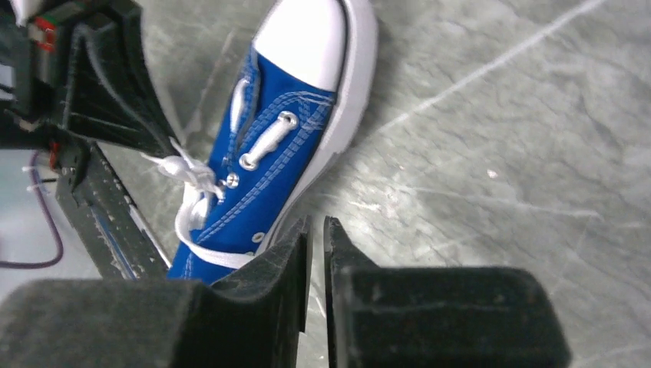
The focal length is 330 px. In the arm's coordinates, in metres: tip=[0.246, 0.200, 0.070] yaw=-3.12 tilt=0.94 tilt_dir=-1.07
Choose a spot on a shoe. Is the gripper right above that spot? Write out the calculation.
Shoe: at (299, 97)
Spot straight below the gripper: (378, 207)
Gap right in the picture: about -0.023 m
Gap up in the picture: about 0.061 m
Picture right, in the arm's axes = (cos(yaw), sin(yaw)) = (cos(-3.12), sin(-3.12)) = (-1.000, -0.022)
Picture up, in the arm's axes = (-sin(yaw), cos(yaw)) = (0.022, -1.000)
Move = gap right * picture right + gap up * picture up = -0.023 * (-1.000, -0.022) + 0.061 * (0.022, -1.000) = (0.024, -0.060) m
Goal = tip + move = (0.246, 0.200) + (0.024, -0.060) = (0.270, 0.140) m
Distance to move = sqrt(0.024^2 + (-0.060)^2) = 0.065 m
Lined up (within 0.02 m)? 0.065 >= 0.02, so no
